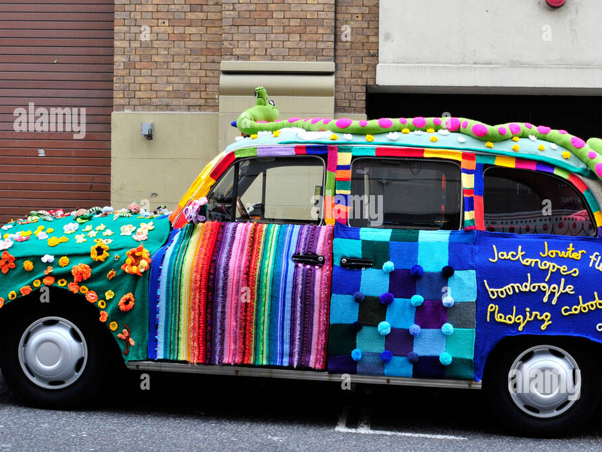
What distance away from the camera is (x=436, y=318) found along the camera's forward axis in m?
5.07

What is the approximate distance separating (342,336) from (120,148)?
652 cm

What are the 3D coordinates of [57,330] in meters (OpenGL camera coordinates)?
(-1.63, -0.70, -5.52)

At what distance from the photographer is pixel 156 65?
428 inches

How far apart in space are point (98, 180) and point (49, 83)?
4.92ft

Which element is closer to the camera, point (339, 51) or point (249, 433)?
point (249, 433)

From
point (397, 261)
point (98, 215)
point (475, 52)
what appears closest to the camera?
point (397, 261)

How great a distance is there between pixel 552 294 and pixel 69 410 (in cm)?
331

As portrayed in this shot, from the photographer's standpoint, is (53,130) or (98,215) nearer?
(98,215)

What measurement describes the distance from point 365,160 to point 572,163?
1.34 metres

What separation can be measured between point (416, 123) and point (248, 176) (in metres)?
1.18

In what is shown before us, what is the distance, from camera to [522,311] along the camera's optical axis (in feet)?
16.4

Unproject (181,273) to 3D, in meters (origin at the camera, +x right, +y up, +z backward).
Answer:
(-0.78, -0.31, -5.31)

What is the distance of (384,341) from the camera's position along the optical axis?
5.12 m

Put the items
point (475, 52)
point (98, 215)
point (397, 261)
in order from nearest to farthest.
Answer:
point (397, 261) < point (98, 215) < point (475, 52)

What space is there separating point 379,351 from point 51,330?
221cm

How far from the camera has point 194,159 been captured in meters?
10.8

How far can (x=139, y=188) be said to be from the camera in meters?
10.9

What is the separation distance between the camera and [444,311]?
507 cm

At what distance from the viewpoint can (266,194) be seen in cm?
553

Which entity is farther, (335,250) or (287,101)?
(287,101)

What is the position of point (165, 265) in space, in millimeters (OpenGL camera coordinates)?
(-881, -261, -5344)

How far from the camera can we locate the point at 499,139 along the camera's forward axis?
206 inches
